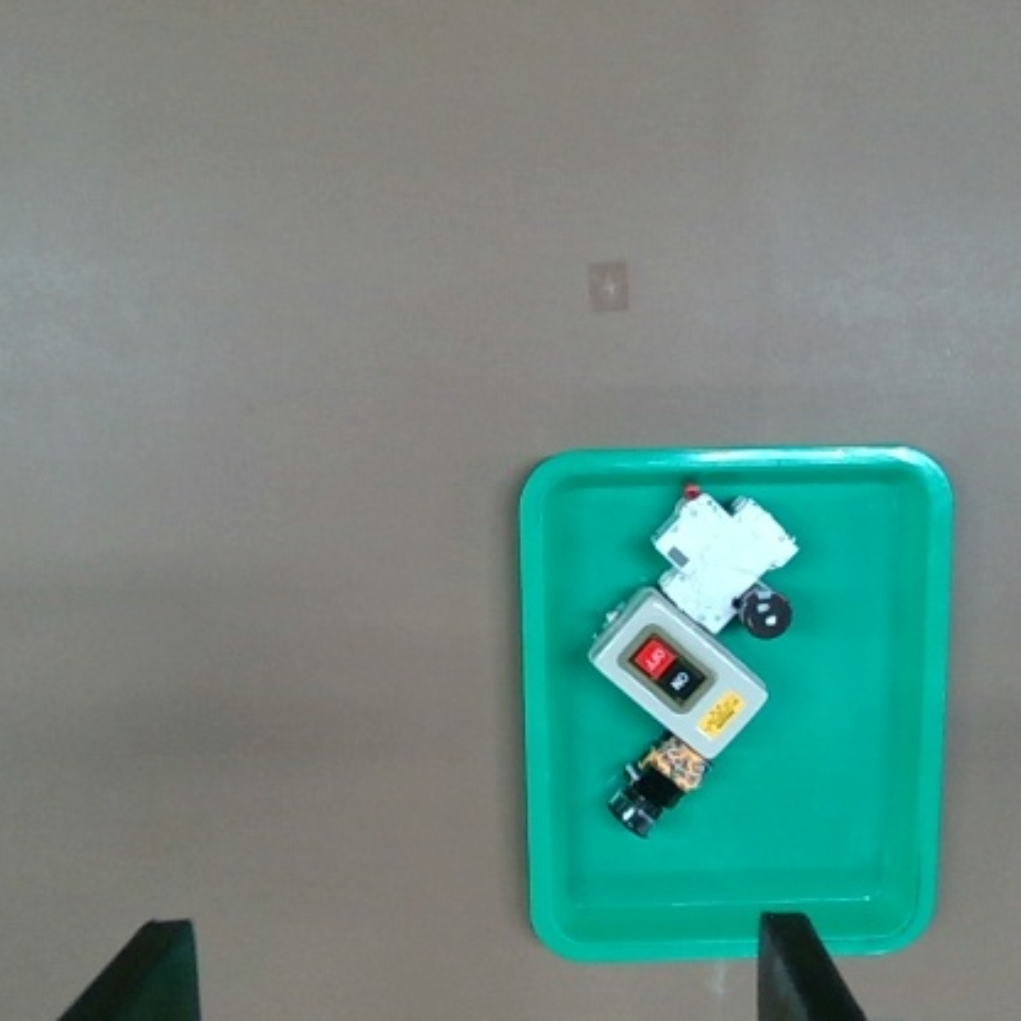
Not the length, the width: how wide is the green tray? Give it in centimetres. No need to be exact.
26 centimetres.

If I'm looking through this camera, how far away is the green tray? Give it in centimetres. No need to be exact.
63 centimetres.

